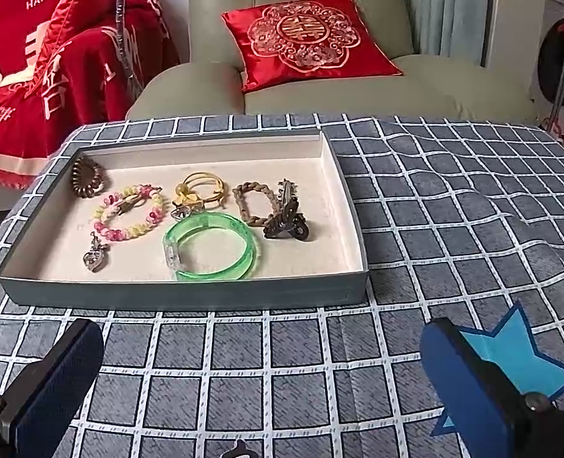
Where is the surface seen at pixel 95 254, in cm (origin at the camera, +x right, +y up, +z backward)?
(-16.1, -2.3, -29.7)

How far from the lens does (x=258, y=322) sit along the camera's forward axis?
257 millimetres

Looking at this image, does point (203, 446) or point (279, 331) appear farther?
point (279, 331)

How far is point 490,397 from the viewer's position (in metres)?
0.070

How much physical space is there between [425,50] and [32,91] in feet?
4.403

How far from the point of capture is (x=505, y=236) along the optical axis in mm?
313

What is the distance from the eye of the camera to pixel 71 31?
848mm

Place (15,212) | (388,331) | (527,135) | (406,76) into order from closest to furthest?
(388,331) → (15,212) → (527,135) → (406,76)

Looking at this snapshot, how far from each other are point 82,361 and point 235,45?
1.140m

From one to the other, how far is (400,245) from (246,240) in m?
0.131

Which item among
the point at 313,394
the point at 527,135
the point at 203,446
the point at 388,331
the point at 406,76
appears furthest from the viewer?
the point at 406,76

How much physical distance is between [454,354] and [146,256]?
10.46 inches

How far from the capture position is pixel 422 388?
21.4 centimetres

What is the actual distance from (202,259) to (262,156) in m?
0.161

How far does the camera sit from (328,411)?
0.205 meters

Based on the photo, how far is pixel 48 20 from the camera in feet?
3.671

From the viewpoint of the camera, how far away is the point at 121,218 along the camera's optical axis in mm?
339

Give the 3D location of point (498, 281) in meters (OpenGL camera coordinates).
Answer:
(0.182, -0.045, -0.277)

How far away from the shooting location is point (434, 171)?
40.4 cm

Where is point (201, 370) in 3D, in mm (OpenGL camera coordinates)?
(-51, -92, -228)

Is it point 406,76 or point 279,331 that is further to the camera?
point 406,76

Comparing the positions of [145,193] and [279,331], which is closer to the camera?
[279,331]

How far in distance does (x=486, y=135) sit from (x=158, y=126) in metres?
0.471
